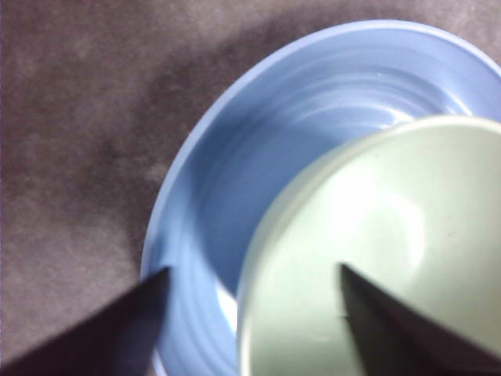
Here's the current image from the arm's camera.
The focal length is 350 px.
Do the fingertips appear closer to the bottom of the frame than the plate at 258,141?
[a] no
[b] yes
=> b
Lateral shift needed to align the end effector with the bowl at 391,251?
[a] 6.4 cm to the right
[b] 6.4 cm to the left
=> a
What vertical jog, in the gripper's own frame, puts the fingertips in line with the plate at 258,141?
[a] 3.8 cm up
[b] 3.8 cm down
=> a
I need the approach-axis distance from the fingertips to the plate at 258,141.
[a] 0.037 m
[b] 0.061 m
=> a
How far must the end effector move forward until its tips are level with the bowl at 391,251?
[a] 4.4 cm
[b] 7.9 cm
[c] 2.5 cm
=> a
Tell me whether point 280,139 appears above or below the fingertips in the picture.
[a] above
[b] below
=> a
